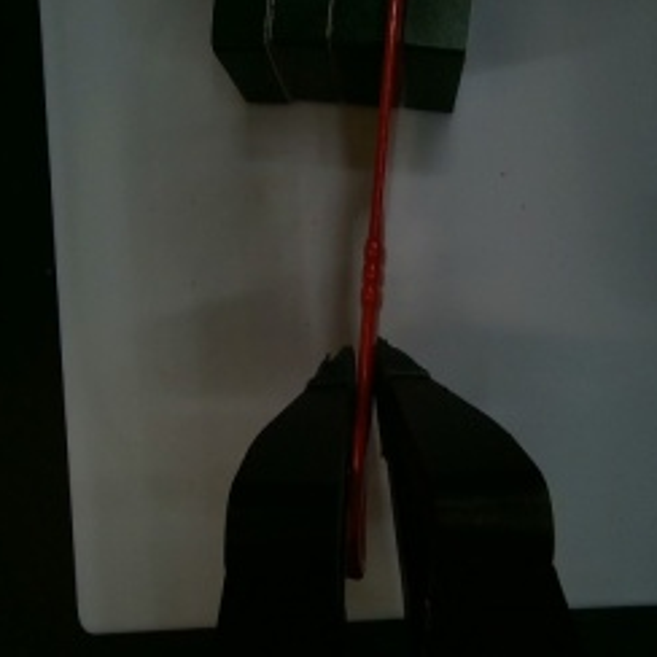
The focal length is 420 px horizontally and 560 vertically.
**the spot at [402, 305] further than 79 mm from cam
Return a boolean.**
true

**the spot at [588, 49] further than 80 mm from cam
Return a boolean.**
true

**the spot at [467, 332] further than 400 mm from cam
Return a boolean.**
false

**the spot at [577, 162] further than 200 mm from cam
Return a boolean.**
false

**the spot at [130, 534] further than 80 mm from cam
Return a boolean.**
true

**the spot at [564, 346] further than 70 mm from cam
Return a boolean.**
true

